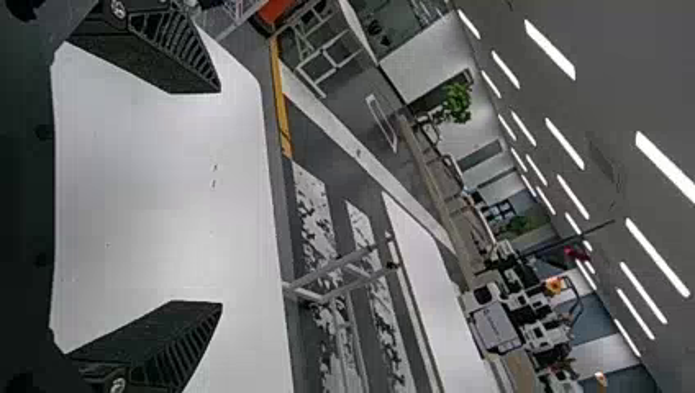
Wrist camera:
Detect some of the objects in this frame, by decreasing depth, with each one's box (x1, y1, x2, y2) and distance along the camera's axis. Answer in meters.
1. green potted plant: [498, 211, 549, 239]; 10.163 m
2. white metal frame: [275, 0, 364, 98]; 4.014 m

